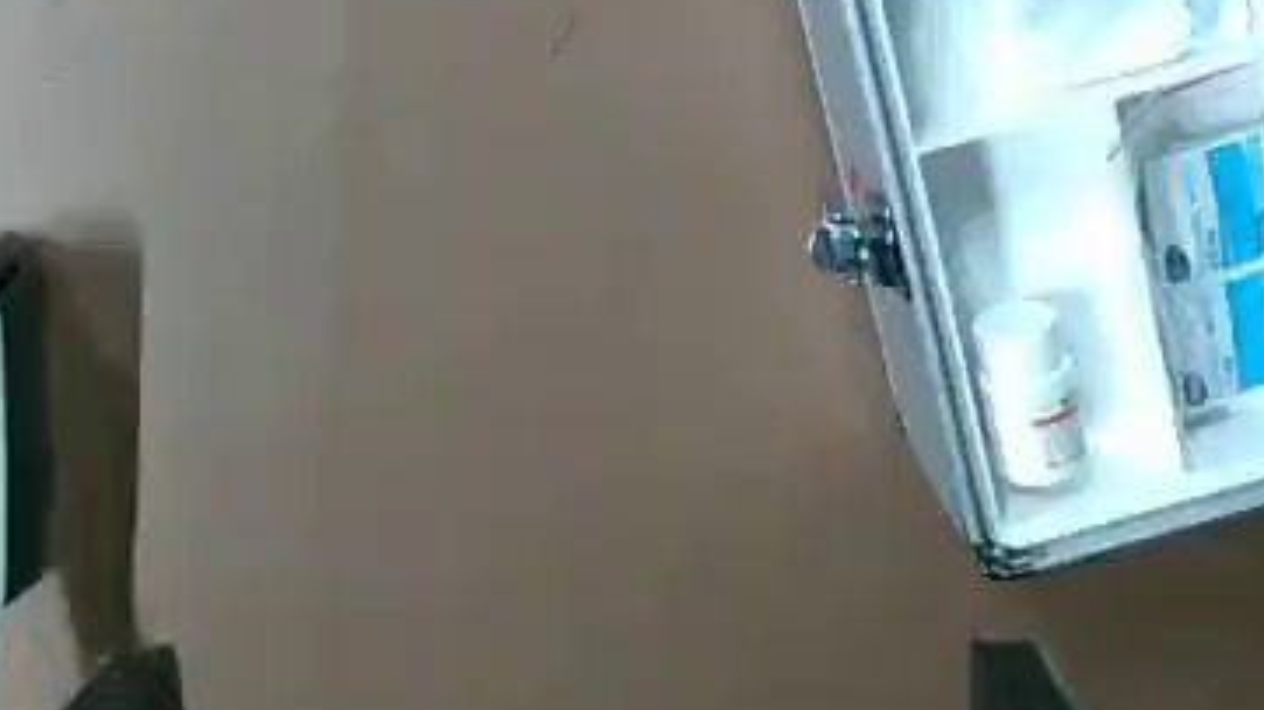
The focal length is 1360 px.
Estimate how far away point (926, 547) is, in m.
0.592
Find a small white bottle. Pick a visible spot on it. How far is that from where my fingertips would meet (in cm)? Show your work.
Where the fingertips would meet: at (588, 655), depth ~ 15.6 cm
Small white bottle: at (1027, 368), depth ~ 46.4 cm
Ahead = object depth - fingertip depth = 46.4 - 15.6 = 30.8 cm
Right of the fingertips ~ 13.3 cm
Down from the fingertips ~ 1.0 cm
Straight-line distance = sqrt(ahead**2 + right**2 + down**2) = sqrt(30.8**2 + 13.3**2 + 1.0**2) = 33.6 cm
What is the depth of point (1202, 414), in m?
0.487
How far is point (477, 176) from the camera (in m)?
0.544
